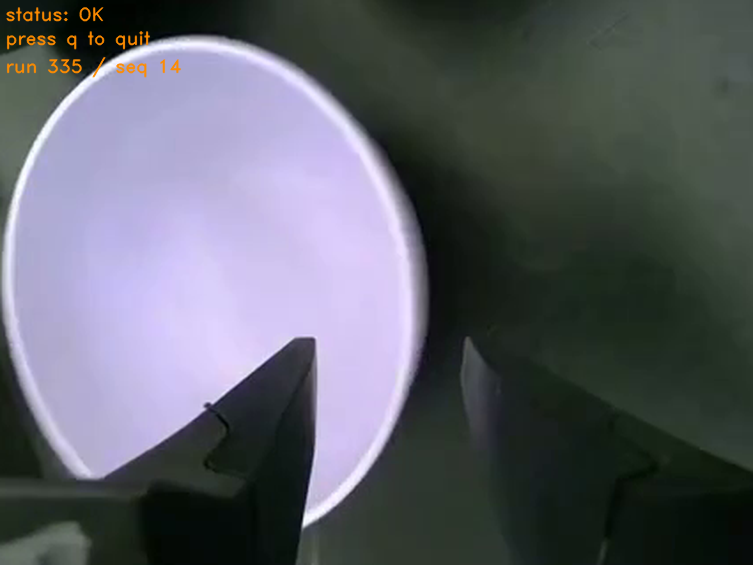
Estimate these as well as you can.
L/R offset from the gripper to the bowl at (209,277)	62 millimetres to the left
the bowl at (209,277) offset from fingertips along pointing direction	122 millimetres
